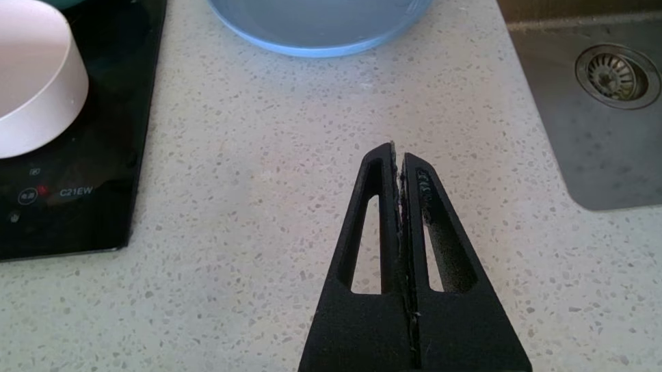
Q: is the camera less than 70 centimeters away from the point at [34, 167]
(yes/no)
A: Yes.
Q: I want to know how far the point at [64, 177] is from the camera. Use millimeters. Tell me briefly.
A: The camera sees the point at [64, 177] at a depth of 320 millimeters.
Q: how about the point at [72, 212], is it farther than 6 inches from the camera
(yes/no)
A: Yes.
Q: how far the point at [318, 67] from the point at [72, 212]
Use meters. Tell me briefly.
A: The point at [72, 212] lies at a distance from the point at [318, 67] of about 0.204 meters.
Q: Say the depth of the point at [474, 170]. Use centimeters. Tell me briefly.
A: The depth of the point at [474, 170] is 30.5 centimeters.
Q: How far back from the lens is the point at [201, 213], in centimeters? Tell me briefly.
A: In this image, the depth of the point at [201, 213] is roughly 30.3 centimeters.
